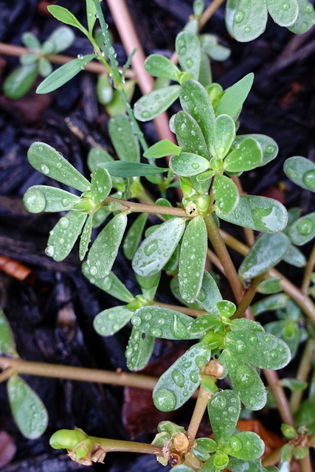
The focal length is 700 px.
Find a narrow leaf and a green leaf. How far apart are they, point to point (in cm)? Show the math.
Narrow leaf: pixel (55, 166), depth ~ 17.9 cm
Green leaf: pixel (192, 259), depth ~ 17.0 cm
Offset in the image plane ~ 4.2 cm
Depth offset = 17.9 - 17.0 = 0.9 cm
Total distance = sqrt(offset in the image plane**2 + depth offset**2) = sqrt(4.2**2 + 0.9**2) = 4.3 cm
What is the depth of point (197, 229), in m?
0.171
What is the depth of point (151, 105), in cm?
20.6
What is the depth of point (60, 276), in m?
0.260
